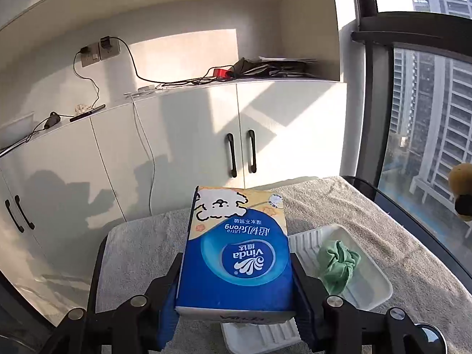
Input: I'm curious, is the blue Vinda tissue pack narrower than 6 centimeters? (yes/no)
Output: yes
Input: right or left: where does the knotted green cloth near (337, 261) have to go to get to the blue Vinda tissue pack?
Output: left
Input: From where the camera sits, is the knotted green cloth near (337, 261) closer or farther than the blue Vinda tissue pack?
Output: farther
